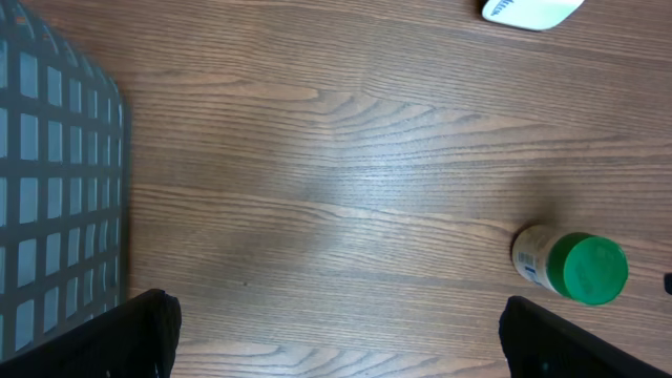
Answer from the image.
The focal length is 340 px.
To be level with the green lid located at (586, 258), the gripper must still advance 16.5 cm.
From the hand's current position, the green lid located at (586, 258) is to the right.
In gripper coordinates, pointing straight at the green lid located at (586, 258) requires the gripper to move down.
